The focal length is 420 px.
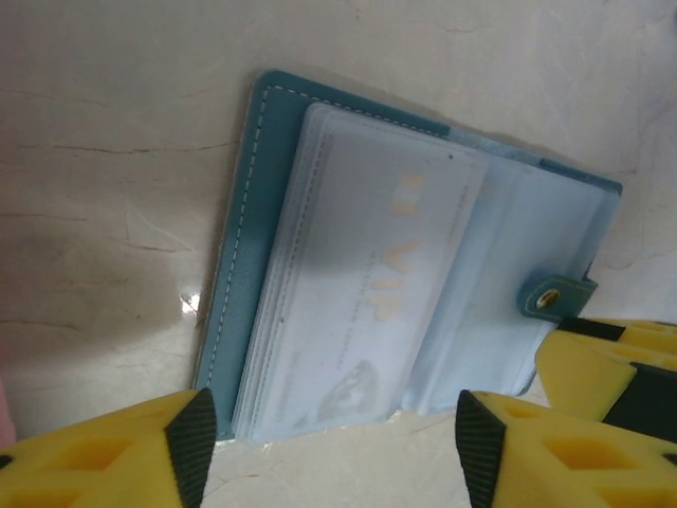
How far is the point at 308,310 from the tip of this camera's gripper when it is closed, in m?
0.028

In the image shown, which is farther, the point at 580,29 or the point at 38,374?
the point at 580,29

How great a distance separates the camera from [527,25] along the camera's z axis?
120mm

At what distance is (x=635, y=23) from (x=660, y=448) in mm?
142

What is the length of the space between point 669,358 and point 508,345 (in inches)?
1.95

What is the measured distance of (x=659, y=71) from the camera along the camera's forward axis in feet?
0.509

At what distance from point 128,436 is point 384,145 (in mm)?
82

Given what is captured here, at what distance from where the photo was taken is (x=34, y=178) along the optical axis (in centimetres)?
8.2

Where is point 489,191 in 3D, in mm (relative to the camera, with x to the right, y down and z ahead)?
(47, -19, 123)

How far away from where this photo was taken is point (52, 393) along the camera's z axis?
101mm

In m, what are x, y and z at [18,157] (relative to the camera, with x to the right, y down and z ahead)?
(-0.061, -0.019, 0.079)

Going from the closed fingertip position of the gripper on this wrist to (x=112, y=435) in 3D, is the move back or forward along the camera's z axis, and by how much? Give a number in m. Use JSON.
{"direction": "back", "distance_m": 0.024}

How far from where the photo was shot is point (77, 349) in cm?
9.9

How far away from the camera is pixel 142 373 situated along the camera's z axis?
109 millimetres

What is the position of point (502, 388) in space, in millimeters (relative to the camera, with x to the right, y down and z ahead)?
(74, 58, 178)

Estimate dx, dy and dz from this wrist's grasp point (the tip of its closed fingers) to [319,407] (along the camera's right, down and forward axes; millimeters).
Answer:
(-5, 12, 35)

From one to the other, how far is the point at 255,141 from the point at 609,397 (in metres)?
0.124

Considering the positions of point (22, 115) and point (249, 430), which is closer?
point (22, 115)

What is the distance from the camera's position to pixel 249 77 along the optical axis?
0.092m

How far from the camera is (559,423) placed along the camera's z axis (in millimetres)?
72

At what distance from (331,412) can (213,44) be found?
0.107 meters

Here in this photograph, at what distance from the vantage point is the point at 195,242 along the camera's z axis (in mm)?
102

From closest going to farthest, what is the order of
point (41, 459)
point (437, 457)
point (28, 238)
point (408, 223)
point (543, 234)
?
point (41, 459) < point (28, 238) < point (408, 223) < point (543, 234) < point (437, 457)

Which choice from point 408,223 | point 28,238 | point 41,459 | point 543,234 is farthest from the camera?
point 543,234

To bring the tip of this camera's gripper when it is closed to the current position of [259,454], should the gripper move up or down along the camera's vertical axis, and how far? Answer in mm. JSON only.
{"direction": "down", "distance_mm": 33}

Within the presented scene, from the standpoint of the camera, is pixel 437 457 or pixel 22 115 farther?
pixel 437 457

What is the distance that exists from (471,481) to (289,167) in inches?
3.07
